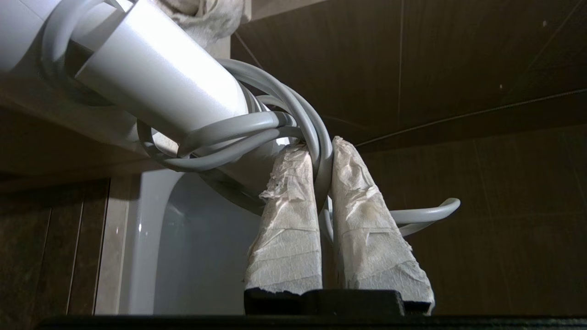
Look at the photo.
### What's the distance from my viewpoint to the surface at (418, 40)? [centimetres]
59.8

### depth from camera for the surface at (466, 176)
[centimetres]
110.8

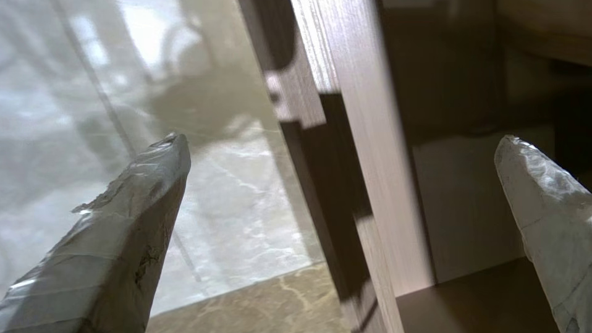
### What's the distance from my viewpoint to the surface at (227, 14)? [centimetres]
58.0

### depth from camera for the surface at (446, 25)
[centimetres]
35.8

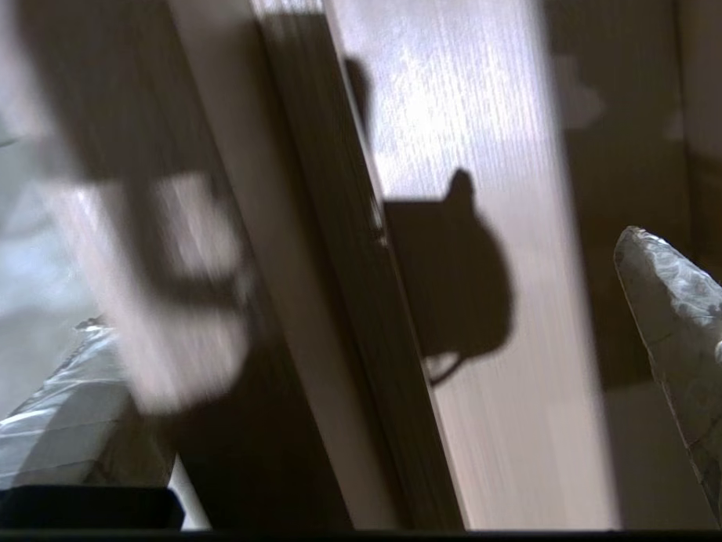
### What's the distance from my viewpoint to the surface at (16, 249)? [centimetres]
54.2

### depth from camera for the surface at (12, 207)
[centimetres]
52.9

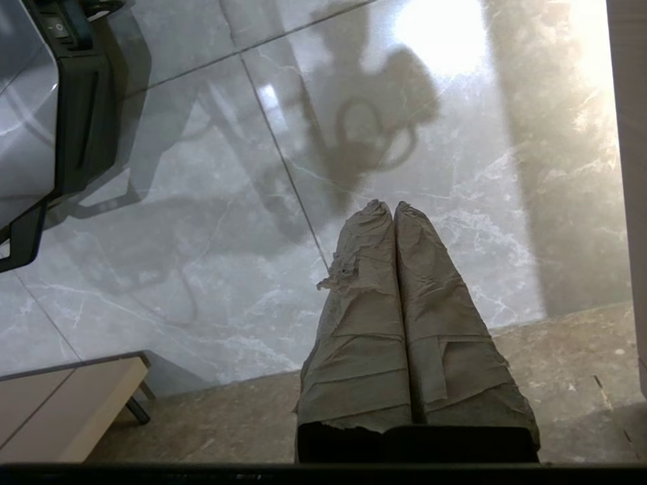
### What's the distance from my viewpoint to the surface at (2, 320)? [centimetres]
94.7

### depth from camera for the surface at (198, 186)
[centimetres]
74.4

